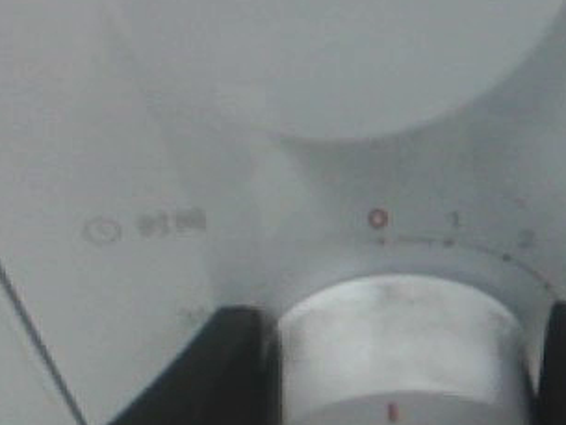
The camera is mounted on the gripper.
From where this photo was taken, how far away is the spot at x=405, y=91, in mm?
approximately 76 millimetres

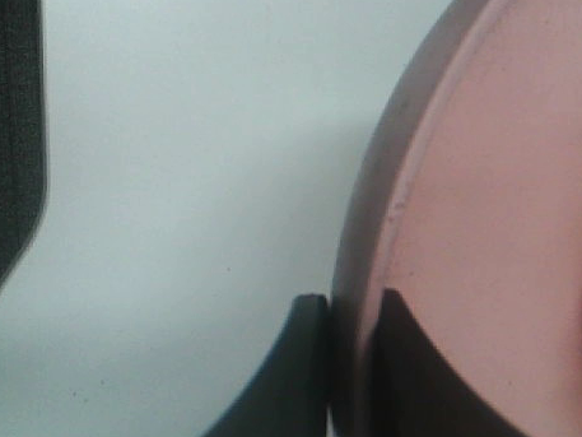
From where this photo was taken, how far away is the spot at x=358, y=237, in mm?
approximately 108 millimetres

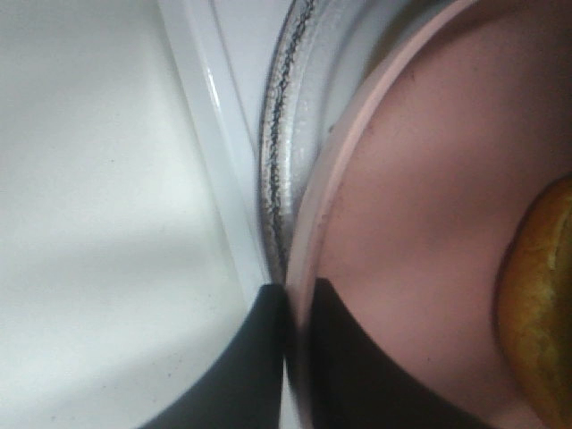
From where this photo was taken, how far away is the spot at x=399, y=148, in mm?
approximately 139 millimetres

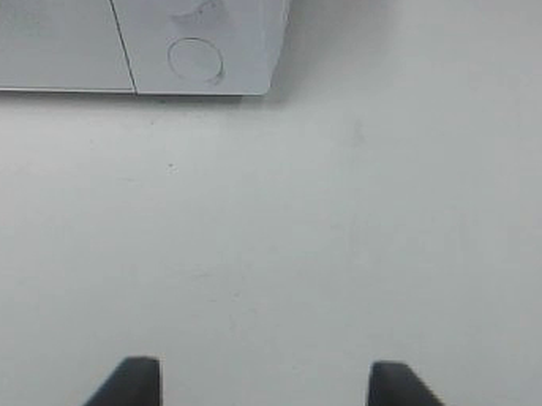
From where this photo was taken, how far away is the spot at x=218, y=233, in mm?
approximately 465 millimetres

